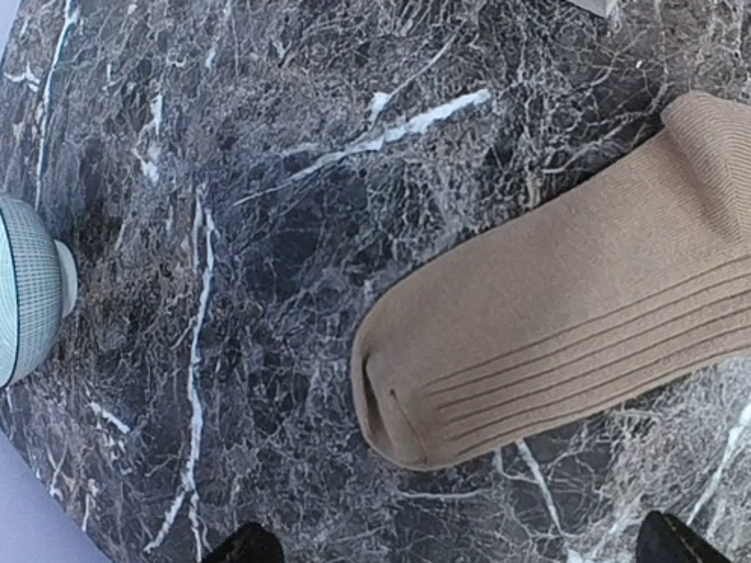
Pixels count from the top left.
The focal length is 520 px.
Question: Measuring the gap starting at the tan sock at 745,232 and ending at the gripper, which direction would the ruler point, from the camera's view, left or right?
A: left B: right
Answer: A

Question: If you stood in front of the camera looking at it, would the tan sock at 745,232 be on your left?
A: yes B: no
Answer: A

